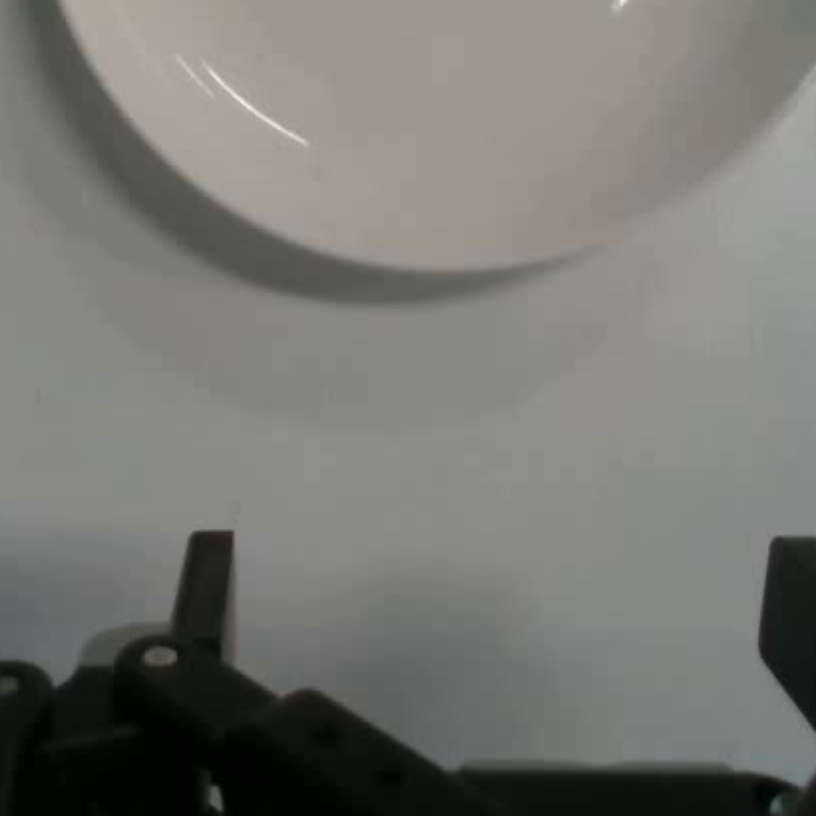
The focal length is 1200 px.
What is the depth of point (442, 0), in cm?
28.3
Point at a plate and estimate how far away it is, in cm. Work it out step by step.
Position in the image: (452, 72)
Edge pixels: (62, 98), (791, 98)
Size in pixels = 791 - 62 = 729 px
Physical size ≈ 16.8 cm
Distance from the camera = focal length × physical size / size in pixels = 1200 × 16.8 / 729 = 27.7 cm
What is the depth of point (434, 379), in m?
0.293
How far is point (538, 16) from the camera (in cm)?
28.1
